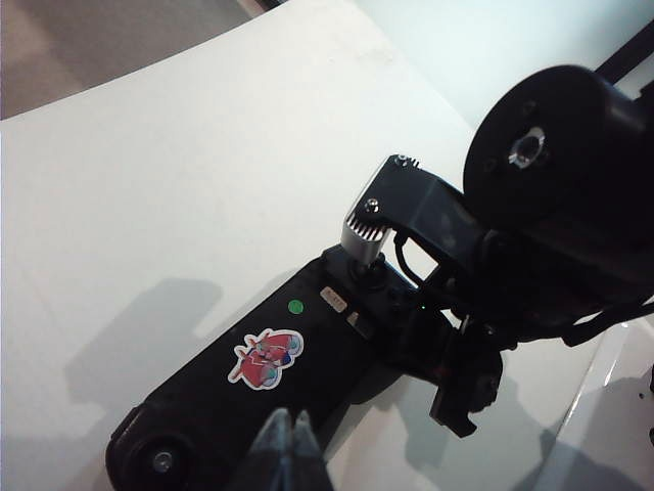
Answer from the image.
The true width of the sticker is 37 mm.
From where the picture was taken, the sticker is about 283 mm away.
